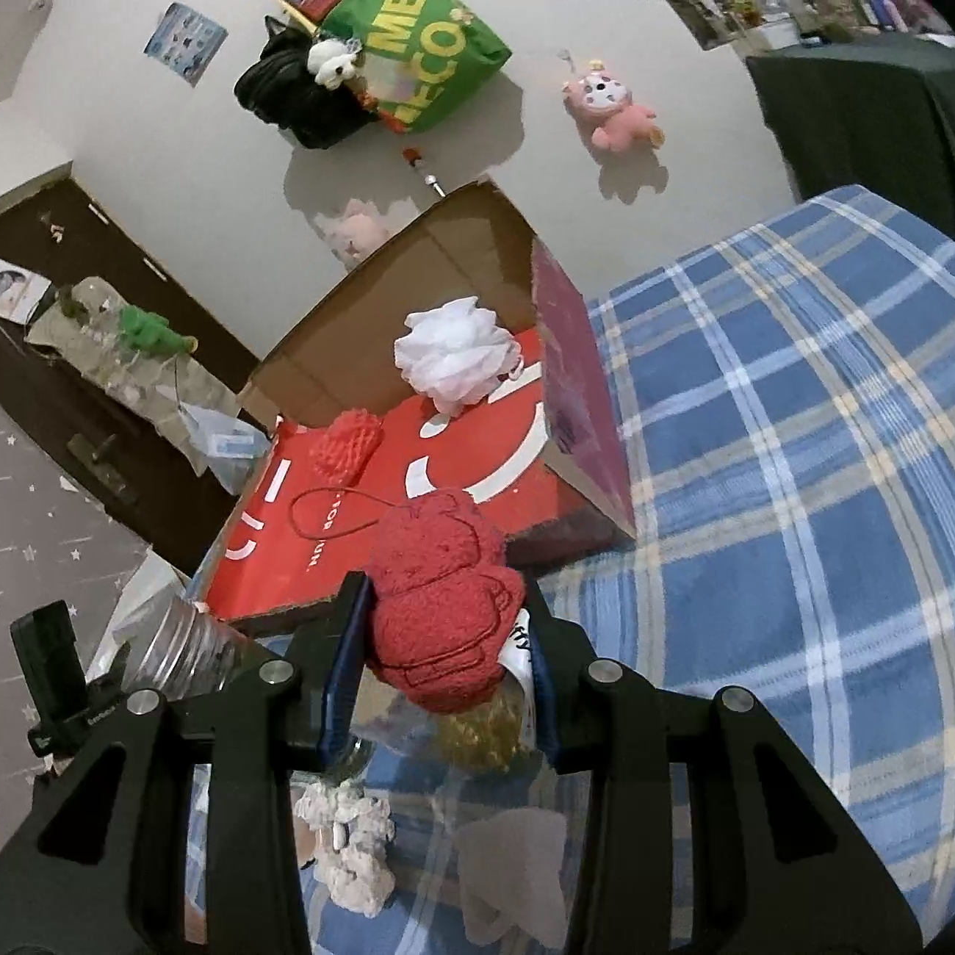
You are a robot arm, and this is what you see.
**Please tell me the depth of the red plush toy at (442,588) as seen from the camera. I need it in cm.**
10.2 cm

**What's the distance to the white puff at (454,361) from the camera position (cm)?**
34.8 cm

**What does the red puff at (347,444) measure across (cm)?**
4.7 cm

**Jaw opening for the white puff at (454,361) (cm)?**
9.2 cm

